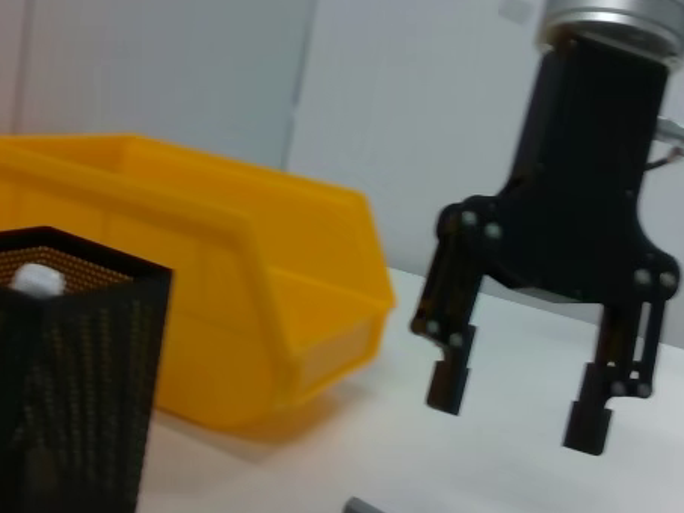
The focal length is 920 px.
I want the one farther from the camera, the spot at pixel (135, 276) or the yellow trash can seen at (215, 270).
The yellow trash can seen at (215, 270) sits farther back.

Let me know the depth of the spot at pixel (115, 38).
Around 65.1 cm.

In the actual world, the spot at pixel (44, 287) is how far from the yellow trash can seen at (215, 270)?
I get 15.7 cm.

